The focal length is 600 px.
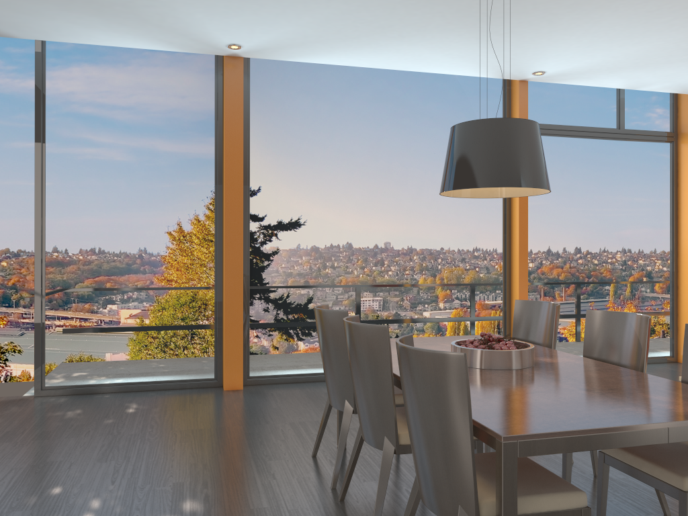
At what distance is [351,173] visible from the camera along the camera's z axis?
6109 mm

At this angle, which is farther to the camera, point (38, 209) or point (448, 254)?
point (448, 254)

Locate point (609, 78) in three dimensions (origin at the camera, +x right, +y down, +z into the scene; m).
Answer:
(2.81, -1.85, 6.31)

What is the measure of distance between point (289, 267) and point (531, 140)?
135 inches

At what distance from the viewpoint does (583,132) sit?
6.77 metres

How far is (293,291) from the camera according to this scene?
5.96 m

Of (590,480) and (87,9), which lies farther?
(87,9)

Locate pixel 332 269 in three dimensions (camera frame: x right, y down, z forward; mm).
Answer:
(-120, 172, 6058)

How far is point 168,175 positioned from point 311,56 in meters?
1.76

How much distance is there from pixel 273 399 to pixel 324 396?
464mm

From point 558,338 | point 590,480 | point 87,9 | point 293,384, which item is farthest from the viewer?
point 558,338

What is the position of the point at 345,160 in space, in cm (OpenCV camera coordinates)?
(1, -95, 609)

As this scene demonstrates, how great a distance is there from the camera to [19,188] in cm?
770

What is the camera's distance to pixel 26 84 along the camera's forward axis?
772 cm

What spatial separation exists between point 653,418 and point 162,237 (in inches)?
181

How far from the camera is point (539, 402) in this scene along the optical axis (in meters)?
2.30

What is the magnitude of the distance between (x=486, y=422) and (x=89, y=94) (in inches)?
193

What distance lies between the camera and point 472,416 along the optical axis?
209cm

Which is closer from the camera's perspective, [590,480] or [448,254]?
[590,480]

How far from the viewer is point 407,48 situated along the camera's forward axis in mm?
5389

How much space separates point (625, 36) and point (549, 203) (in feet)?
6.74

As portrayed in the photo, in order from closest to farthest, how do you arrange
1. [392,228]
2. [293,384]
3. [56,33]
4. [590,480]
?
[590,480] → [56,33] → [293,384] → [392,228]

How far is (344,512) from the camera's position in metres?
2.96
